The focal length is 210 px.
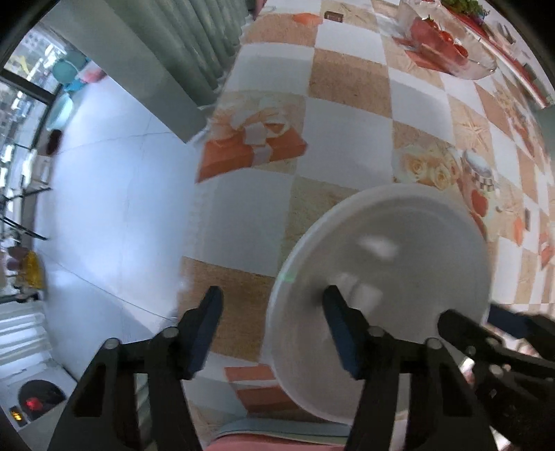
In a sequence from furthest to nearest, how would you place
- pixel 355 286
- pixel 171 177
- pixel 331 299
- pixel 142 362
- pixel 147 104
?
pixel 171 177 > pixel 147 104 > pixel 355 286 > pixel 331 299 > pixel 142 362

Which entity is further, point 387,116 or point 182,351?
point 387,116

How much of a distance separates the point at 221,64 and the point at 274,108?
0.85 meters

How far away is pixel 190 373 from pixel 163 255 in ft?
2.50

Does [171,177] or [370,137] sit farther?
[171,177]

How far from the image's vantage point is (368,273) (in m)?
0.12

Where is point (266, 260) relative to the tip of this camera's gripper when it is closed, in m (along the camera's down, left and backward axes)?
(-0.020, 0.003, -0.005)

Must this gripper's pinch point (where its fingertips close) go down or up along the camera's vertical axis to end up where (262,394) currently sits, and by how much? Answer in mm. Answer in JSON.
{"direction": "down", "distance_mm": 87}

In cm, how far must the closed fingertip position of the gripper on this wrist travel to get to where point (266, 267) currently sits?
1.6

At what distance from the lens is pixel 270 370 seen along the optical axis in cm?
13.2

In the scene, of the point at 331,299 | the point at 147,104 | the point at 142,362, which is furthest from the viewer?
the point at 147,104

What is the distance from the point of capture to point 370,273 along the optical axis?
120 millimetres

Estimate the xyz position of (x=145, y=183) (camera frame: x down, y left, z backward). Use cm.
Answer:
(-21.6, 51.7, -74.1)

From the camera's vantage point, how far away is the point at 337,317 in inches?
3.53

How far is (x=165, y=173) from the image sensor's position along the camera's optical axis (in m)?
0.73

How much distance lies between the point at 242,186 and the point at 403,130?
13.5 cm

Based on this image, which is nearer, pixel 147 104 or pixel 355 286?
pixel 355 286

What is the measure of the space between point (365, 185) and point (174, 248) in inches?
28.74

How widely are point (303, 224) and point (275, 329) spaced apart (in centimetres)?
6.8

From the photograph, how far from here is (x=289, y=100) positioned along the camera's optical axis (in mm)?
137

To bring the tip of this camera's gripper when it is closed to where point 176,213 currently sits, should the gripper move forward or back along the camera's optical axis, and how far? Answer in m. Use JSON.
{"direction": "forward", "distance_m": 0.595}

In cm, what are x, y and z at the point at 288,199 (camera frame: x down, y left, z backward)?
(-2.3, -1.1, -13.6)

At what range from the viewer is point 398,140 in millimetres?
131

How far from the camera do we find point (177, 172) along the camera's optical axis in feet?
2.40

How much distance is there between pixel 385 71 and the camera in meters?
0.13

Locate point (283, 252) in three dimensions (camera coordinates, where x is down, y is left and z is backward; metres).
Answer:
(0.010, -0.007, -0.135)

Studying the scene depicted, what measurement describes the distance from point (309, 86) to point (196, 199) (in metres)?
0.12
